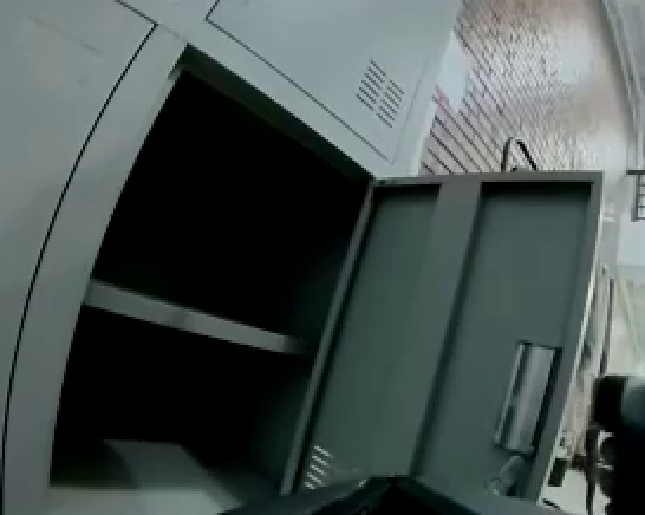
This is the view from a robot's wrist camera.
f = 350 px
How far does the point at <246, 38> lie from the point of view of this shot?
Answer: 32.6 centimeters.
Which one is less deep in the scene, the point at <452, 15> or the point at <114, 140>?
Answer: The point at <114, 140>.
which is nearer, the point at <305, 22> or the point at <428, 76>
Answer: The point at <305, 22>.
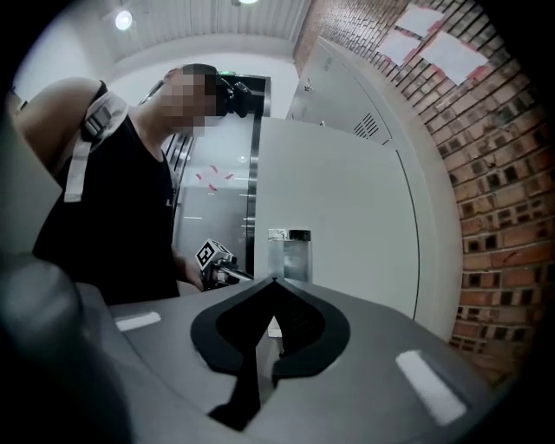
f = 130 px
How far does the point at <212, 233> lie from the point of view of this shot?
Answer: 109.7 centimeters.
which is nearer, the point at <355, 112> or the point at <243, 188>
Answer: The point at <355, 112>.
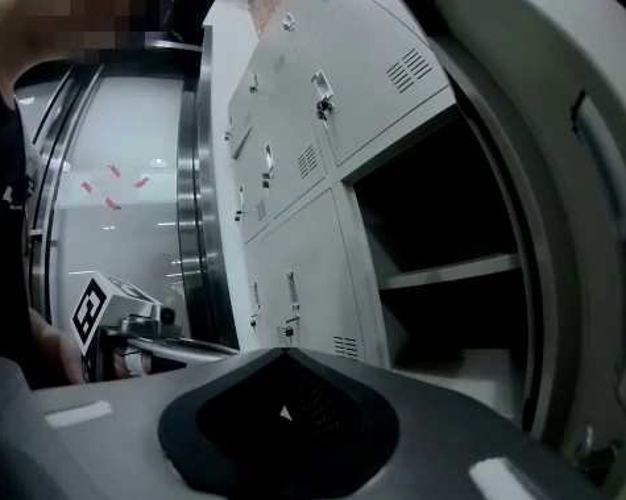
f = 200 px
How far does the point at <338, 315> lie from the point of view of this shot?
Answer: 41.7 centimeters.
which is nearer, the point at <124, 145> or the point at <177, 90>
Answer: The point at <124, 145>.
